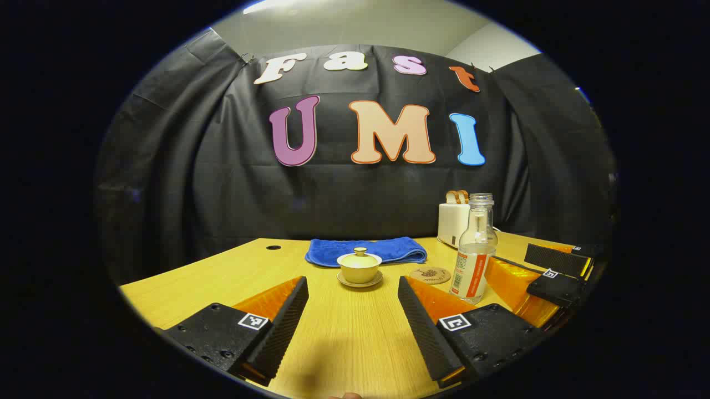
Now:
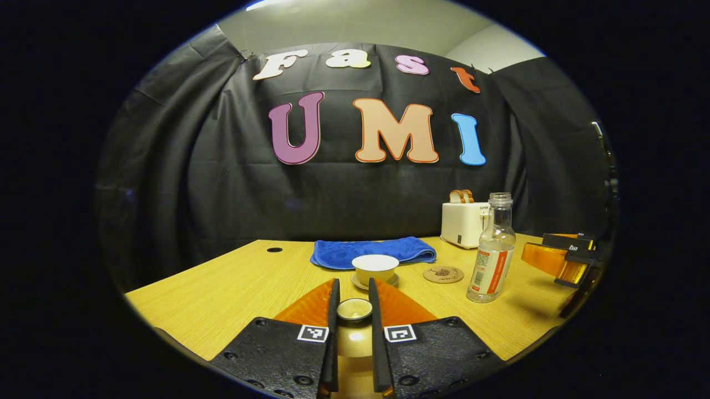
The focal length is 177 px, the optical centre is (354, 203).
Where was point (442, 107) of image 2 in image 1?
[440, 107]
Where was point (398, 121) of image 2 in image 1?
[394, 122]
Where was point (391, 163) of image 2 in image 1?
[387, 164]
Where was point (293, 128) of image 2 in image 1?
[292, 131]
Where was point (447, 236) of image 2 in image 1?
[443, 237]
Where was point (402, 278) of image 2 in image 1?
[388, 277]
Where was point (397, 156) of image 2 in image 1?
[393, 157]
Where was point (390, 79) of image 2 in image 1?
[387, 80]
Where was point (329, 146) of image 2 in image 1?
[326, 148]
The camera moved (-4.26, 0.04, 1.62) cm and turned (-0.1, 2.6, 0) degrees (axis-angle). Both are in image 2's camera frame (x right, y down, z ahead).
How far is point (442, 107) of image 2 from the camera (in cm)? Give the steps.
Same point in image 1: (440, 107)
Lens distortion: too large to triangulate
Depth by eye ≈ 65.2 cm
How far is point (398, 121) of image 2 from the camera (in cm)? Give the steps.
Same point in image 1: (394, 122)
Lens distortion: too large to triangulate
Depth by eye ≈ 64.0 cm
